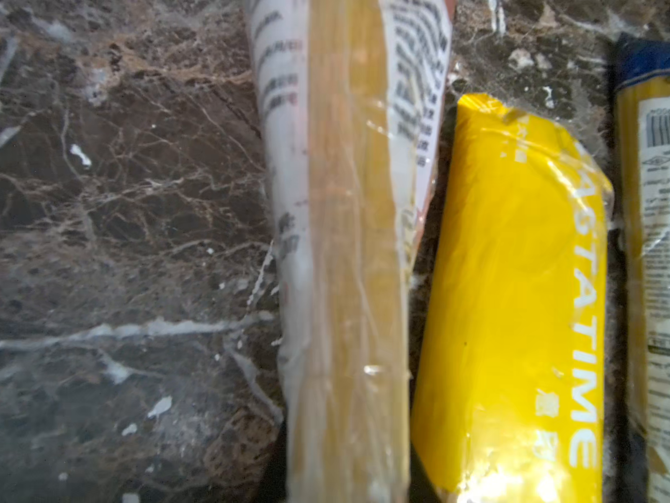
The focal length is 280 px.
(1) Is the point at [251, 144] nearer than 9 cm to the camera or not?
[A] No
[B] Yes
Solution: A
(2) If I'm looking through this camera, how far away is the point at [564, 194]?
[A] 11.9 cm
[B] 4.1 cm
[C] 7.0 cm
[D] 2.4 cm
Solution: A
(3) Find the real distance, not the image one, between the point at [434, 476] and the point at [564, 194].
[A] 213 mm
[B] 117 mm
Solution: B
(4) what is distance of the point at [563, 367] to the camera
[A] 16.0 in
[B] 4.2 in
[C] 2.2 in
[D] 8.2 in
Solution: B
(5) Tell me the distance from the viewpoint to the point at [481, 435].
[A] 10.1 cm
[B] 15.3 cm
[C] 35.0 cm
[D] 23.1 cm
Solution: A
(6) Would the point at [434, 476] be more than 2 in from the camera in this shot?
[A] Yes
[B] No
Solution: A
